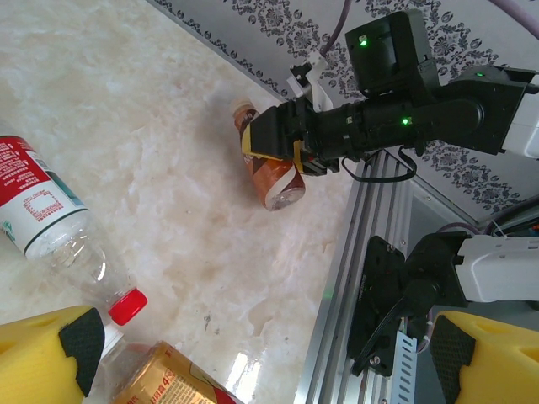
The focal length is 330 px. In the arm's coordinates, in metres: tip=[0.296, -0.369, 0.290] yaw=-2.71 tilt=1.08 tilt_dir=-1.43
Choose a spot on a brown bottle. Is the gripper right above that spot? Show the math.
Brown bottle: at (280, 184)
Going straight down, the gripper lands at: (134, 376)
Error right in the picture ≈ 0.120 m
Error up in the picture ≈ 0.209 m
Picture right, in the arm's axes = (cos(yaw), sin(yaw)) = (cos(-2.71), sin(-2.71)) = (-0.908, -0.418)
Picture up, in the arm's axes = (-sin(yaw), cos(yaw)) = (0.418, -0.908)
Move = error right × picture right + error up × picture up = 0.120 × (-0.908, -0.418) + 0.209 × (0.418, -0.908) = (-0.022, -0.240) m
Target = tip + move = (0.296, -0.369) + (-0.022, -0.240) = (0.274, -0.609) m
Length of the move = √((-0.022)² + (-0.240)²) = 0.241 m
Lined up (within 0.02 m)? 0.241 ≥ 0.02, so no
